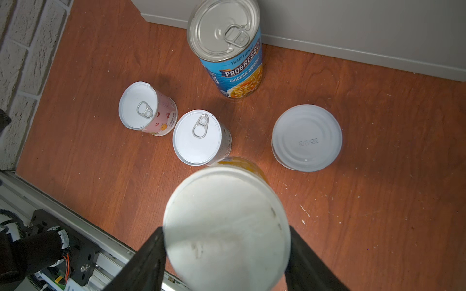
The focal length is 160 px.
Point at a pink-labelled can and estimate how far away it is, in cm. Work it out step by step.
Position in the image: (148, 110)
Opposite edges: (142, 131), (154, 89)
Size in pixels = sqrt((154 - 142)^2 + (131 - 89)^2) = 44 px
True size ≈ 6.6 cm
Distance = focal length * true size / size in pixels = 160 * 6.6 / 44 = 24.0 cm
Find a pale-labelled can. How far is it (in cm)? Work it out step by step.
Position in the image: (201, 135)
Opposite edges: (174, 150), (224, 126)
Size in pixels = sqrt((224 - 174)^2 + (150 - 126)^2) = 55 px
True size ≈ 7.9 cm
Distance = focal length * true size / size in pixels = 160 * 7.9 / 55 = 23.0 cm
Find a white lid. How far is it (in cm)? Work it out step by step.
Position in the image: (306, 134)
Opposite edges: (300, 170), (313, 105)
Size in pixels = sqrt((313 - 300)^2 + (170 - 105)^2) = 66 px
True size ≈ 7.4 cm
Distance = focal length * true size / size in pixels = 160 * 7.4 / 66 = 17.9 cm
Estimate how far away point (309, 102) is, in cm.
25.4
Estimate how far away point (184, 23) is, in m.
0.316
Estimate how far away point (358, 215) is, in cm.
22.1
